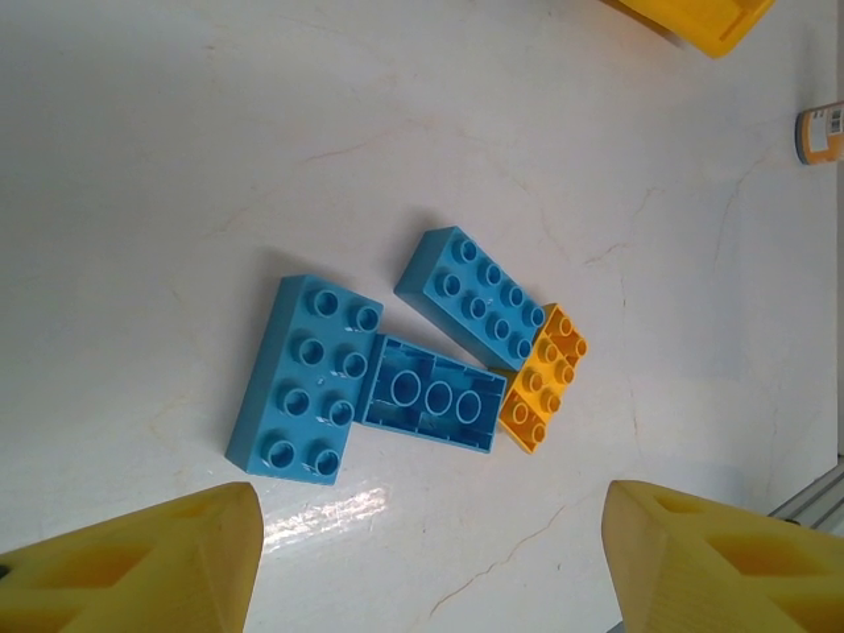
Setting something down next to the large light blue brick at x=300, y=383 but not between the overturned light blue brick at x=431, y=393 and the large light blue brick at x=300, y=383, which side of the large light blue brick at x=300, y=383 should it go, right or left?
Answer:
left
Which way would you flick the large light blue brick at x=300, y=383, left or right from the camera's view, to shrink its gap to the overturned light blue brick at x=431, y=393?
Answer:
right
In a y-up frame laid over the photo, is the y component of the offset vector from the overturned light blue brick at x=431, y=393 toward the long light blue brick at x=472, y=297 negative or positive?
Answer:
positive
